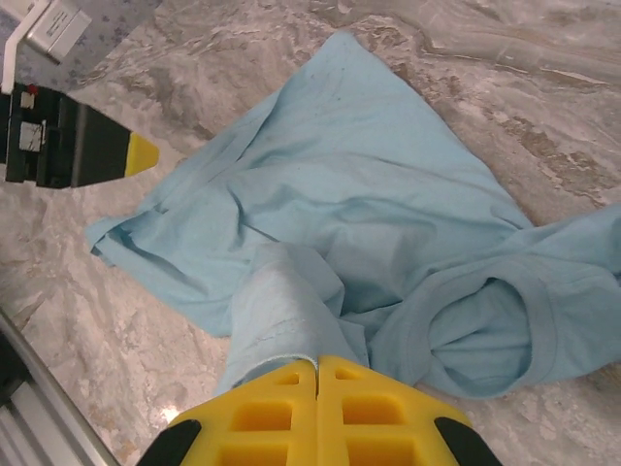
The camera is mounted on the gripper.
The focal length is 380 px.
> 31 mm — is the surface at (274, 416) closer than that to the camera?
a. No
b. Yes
a
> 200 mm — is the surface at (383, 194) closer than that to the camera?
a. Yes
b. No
b
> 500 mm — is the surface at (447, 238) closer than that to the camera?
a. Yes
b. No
a
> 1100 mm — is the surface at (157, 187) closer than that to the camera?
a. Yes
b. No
a
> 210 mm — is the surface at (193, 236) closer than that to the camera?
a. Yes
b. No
b
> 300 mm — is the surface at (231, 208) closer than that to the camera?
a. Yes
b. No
b
